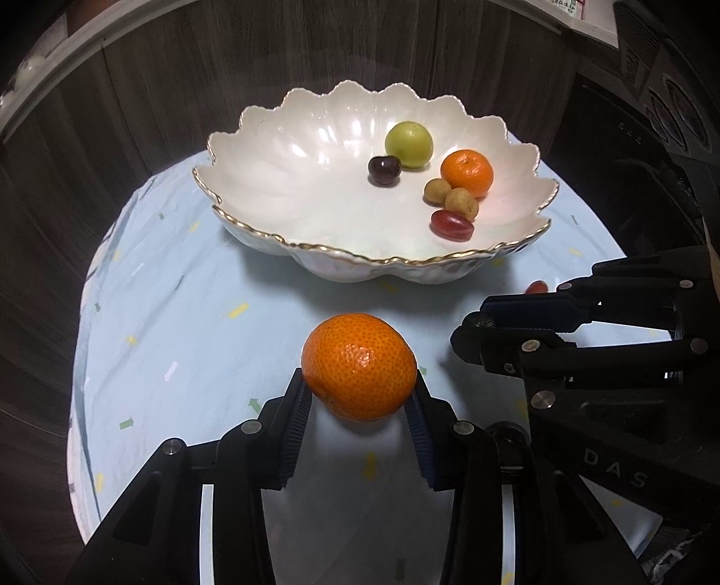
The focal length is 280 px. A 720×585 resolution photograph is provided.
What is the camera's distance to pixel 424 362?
0.155 m

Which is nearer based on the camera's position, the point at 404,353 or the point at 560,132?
the point at 404,353

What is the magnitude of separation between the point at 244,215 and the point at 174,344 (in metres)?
0.099

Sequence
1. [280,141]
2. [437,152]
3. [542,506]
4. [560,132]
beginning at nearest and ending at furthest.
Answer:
[542,506] → [280,141] → [437,152] → [560,132]

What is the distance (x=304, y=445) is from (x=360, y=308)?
89 mm

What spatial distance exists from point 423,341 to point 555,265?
146 millimetres

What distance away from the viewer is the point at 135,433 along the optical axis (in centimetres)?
12.1

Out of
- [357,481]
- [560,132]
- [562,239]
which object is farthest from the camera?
[560,132]

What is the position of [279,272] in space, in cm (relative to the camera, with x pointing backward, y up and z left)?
(-18.7, 2.3, 5.3)

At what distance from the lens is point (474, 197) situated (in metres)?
0.211

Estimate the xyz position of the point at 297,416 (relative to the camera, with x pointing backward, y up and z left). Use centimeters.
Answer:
(-9.0, -3.8, 2.0)

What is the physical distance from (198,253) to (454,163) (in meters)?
0.225

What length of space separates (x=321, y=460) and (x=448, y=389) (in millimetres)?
80

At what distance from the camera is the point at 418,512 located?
109 millimetres

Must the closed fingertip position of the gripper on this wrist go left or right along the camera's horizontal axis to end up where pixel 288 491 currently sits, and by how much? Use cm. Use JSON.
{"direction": "left", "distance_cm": 3.4}

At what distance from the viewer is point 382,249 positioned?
19.1 cm

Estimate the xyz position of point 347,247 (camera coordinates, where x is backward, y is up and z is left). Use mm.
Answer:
(-192, 41, 6)

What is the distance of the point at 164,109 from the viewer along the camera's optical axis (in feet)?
1.000

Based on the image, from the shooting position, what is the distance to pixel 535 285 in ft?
0.556

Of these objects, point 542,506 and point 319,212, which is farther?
point 319,212

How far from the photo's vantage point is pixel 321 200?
0.732 feet

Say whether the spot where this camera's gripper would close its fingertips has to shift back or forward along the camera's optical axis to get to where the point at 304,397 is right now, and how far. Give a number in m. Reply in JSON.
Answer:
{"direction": "back", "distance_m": 0.028}

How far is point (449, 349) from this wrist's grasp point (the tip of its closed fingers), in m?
0.064

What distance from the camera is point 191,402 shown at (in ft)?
0.448

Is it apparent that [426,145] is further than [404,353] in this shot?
Yes

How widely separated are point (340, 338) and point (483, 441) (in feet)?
0.192

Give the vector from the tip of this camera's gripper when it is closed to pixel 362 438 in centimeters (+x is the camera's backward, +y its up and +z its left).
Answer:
(-0.2, -3.5, -0.3)
